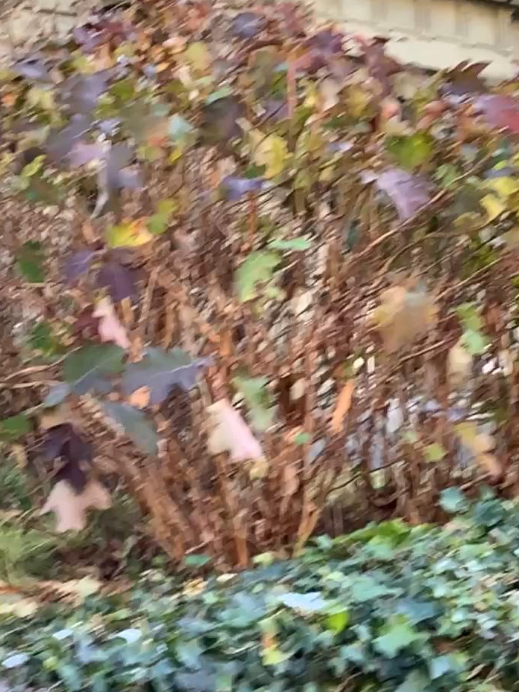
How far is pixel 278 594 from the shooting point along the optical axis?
234 cm

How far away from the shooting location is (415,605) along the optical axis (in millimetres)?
2275

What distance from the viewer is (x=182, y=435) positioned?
10.6ft

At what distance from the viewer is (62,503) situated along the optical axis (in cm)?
280

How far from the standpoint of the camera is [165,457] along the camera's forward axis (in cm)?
321

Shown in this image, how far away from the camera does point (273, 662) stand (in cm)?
213
